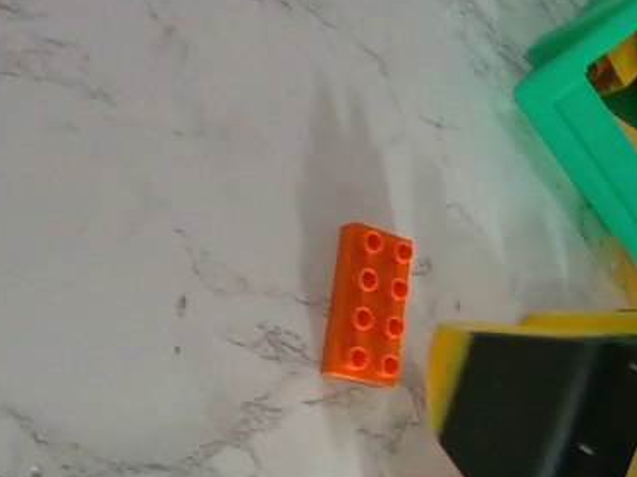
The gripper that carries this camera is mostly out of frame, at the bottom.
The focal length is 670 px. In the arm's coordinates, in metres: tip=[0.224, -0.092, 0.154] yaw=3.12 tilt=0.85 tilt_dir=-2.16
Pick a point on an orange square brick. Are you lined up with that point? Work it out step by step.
Orange square brick: at (363, 340)
Where the gripper would land, going straight down: (55, 414)
Error right in the image ≈ 0.115 m
Error up in the image ≈ 0.027 m
Image right, in the arm's axes = (cos(yaw), sin(yaw)) = (cos(3.12), sin(3.12)) = (-1.000, 0.022)
Image up, in the arm's axes = (-sin(yaw), cos(yaw)) = (-0.022, -1.000)
Move = error right × image right + error up × image up = 0.115 × (-1.000, 0.022) + 0.027 × (-0.022, -1.000) = (-0.116, -0.024) m
Goal = tip + move = (0.224, -0.092) + (-0.116, -0.024) = (0.108, -0.116) m
Distance to move = √((-0.116)² + (-0.024)²) = 0.118 m
Lined up (within 0.02 m)? 0.118 ≥ 0.02, so no
